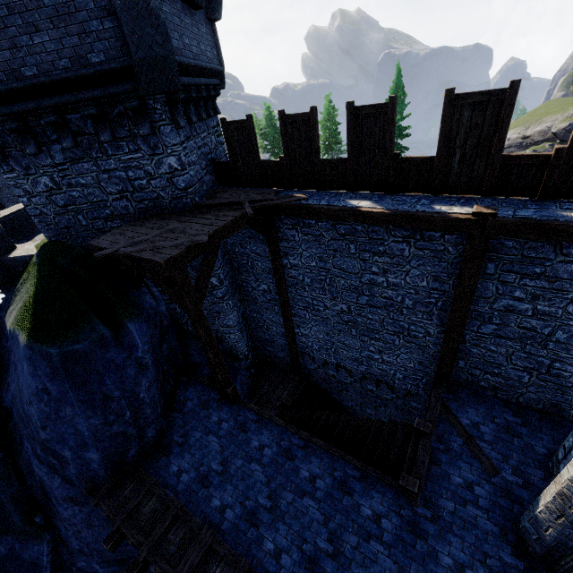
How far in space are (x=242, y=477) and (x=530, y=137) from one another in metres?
70.6

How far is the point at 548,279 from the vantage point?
5.52m

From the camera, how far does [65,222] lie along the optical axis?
8336 mm

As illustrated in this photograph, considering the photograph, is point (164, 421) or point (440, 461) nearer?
point (440, 461)

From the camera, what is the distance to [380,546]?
5.57 metres

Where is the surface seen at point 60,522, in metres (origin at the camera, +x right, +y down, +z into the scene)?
(-6.51, 6.79, 8.25)

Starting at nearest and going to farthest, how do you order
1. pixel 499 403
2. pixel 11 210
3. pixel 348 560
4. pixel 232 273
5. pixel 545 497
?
pixel 545 497 → pixel 348 560 → pixel 499 403 → pixel 232 273 → pixel 11 210

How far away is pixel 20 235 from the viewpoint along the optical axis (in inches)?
464

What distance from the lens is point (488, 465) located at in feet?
21.0

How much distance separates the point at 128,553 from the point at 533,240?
42.6 ft

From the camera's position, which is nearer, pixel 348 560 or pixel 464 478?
pixel 348 560

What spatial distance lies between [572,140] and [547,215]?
52.4 inches

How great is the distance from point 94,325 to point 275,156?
2336 inches

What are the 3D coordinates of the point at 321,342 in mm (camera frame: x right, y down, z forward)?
(1275, 2017, 10328)

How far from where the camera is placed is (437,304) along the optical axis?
7066mm

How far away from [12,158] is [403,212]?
384 inches

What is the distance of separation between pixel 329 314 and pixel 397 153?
4972 millimetres

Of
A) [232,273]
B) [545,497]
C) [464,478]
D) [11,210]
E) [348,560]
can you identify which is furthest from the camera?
[11,210]

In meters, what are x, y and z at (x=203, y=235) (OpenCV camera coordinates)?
(-1.81, -1.11, 6.27)

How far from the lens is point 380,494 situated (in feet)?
20.5

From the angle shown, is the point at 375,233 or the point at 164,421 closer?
the point at 375,233

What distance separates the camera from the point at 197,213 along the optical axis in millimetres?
7695

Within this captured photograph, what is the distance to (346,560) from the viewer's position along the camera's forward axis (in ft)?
18.0
